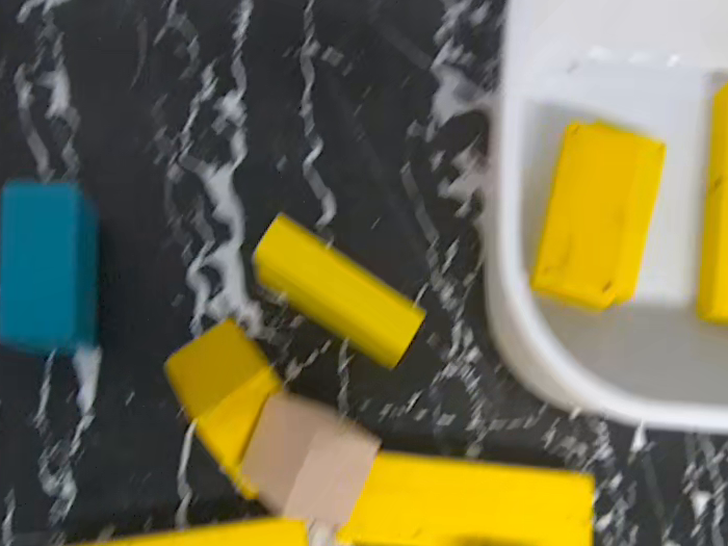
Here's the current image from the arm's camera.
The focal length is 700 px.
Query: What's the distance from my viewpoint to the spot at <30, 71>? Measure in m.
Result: About 0.281 metres from the camera.
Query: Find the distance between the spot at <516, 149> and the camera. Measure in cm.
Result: 21.4 centimetres or so.
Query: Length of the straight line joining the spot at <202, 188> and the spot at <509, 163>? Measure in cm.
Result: roughly 12.1 centimetres
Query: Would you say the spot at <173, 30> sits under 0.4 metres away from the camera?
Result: yes
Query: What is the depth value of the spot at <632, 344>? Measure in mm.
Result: Its depth is about 264 millimetres.
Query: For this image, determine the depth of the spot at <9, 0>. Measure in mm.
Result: Close to 288 millimetres.
